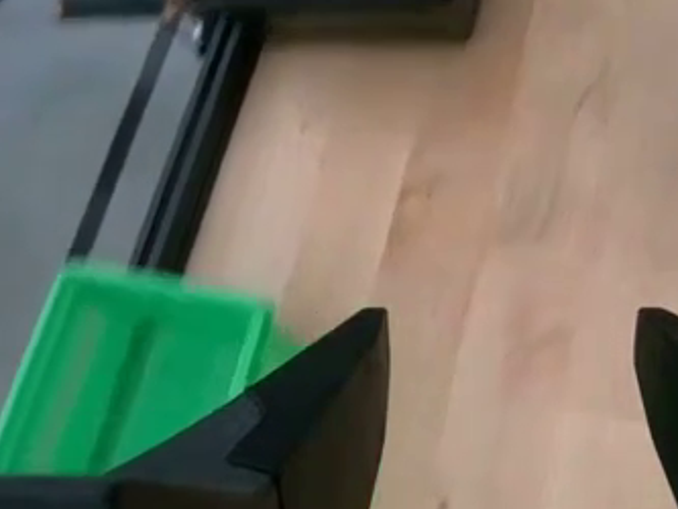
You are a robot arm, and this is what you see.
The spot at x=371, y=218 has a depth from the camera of 32.2 cm.
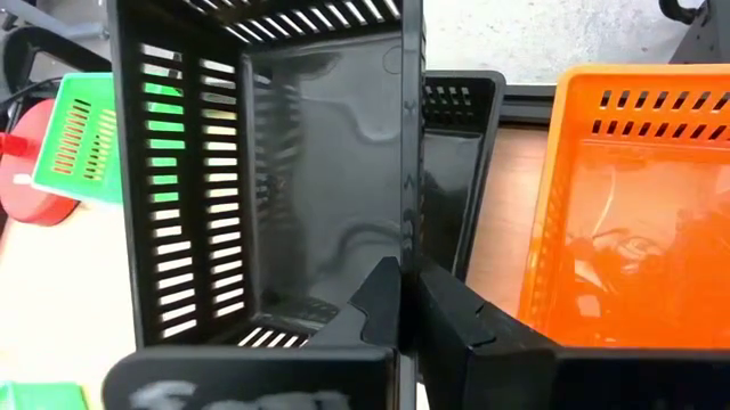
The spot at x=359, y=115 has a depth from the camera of 15.2 cm.
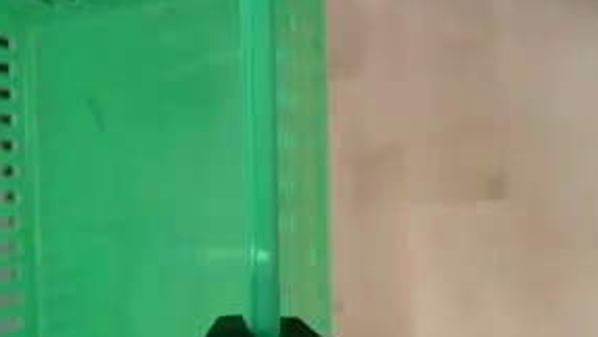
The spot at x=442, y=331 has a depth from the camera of 32.4 cm.
